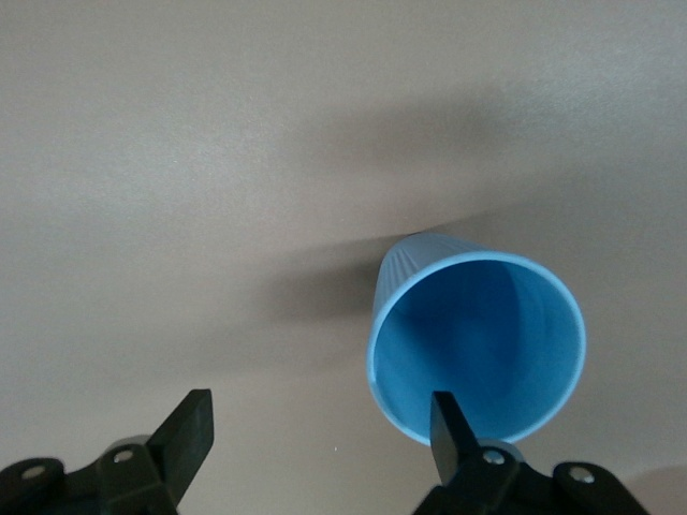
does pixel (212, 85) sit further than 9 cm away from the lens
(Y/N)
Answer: Y
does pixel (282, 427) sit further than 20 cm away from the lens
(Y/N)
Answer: Y
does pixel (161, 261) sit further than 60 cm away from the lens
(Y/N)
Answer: N
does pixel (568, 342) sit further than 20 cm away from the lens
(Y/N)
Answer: N
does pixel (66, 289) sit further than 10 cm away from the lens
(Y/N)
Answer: Y
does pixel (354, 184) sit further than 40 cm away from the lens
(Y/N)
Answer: N
